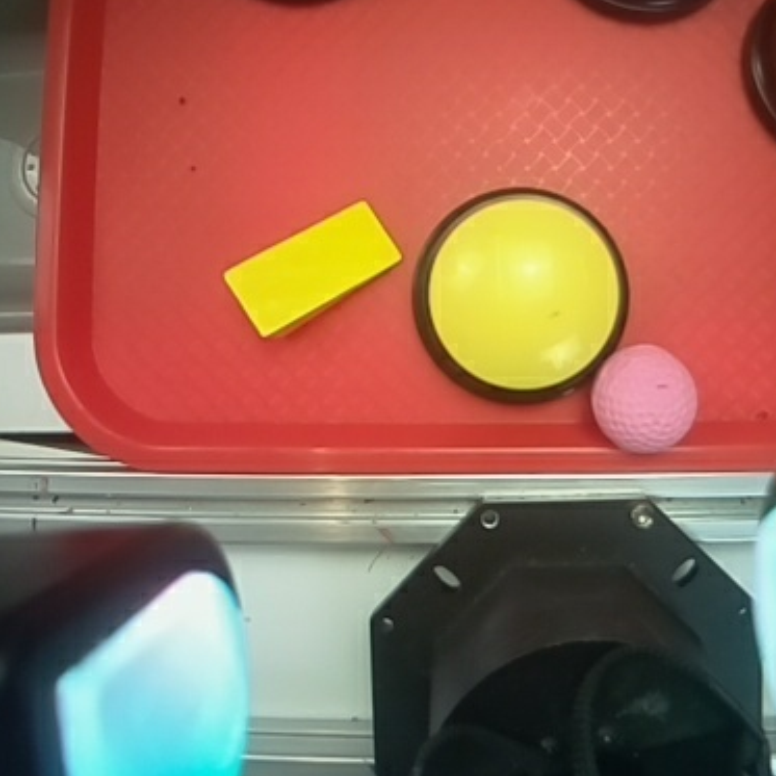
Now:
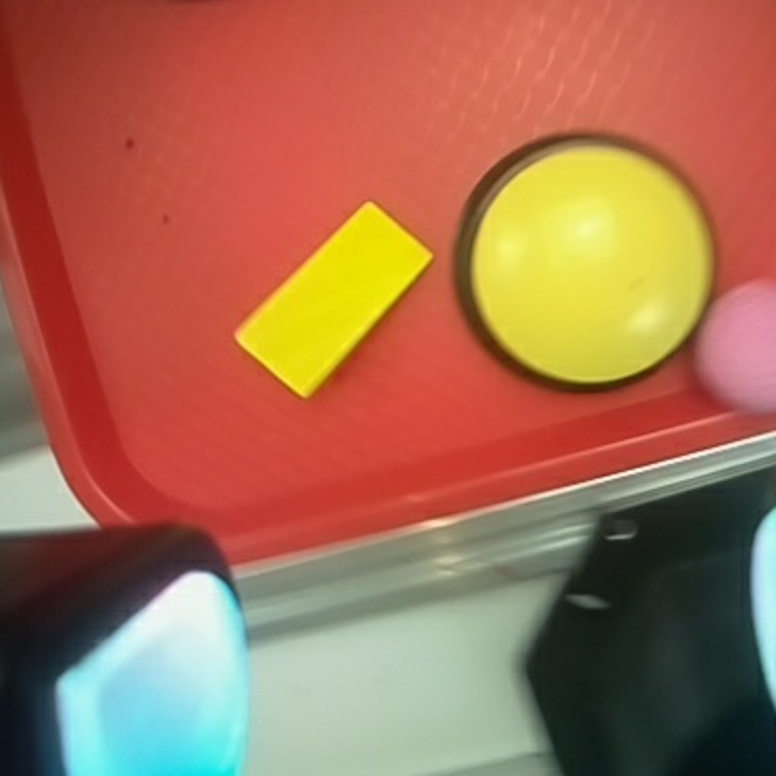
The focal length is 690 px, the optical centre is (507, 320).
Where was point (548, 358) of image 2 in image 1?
[471, 360]
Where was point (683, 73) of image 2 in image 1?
[639, 169]
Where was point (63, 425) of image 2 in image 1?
[53, 312]
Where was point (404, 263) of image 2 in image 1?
[377, 256]
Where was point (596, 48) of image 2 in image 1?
[575, 131]
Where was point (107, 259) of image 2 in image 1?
[133, 187]
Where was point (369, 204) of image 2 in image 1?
[363, 203]
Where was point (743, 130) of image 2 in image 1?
[675, 225]
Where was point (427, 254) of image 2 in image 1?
[398, 255]
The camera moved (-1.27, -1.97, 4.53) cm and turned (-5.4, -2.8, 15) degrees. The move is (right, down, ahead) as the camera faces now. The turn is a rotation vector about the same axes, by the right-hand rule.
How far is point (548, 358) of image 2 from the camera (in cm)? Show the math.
In image 1: (471, 360)
Lens distortion: small
With the camera's turn undone = (471, 360) rotated by (5.4, 2.8, -15) degrees = (508, 299)
Shift in y = 299 - 358 = -59 px
Pixels from centre = 299 - 320 = -21 px
Depth = (focal length * move down - pixels from centre * move ahead) / shift = (690 * (-1.97) - (-21) * 4.53) / (-59) = (-1359.3 - (-95.13)) / (-59) = -1264.17 / (-59) = 21.4 cm
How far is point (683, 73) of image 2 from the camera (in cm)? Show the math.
In image 1: (639, 169)
Lens distortion: small
With the camera's turn undone = (639, 169) rotated by (5.4, 2.8, -15) degrees = (624, 63)
Shift in x = 624 - 683 = -59 px
Pixels from centre = 624 - 507 = 117 px
Depth = (focal length * move right - pixels from centre * move ahead) / shift = (690 * (-1.27) - 117 * 4.53) / (-59) = (-876.3 - 530.01) / (-59) = -1406.31 / (-59) = 23.8 cm
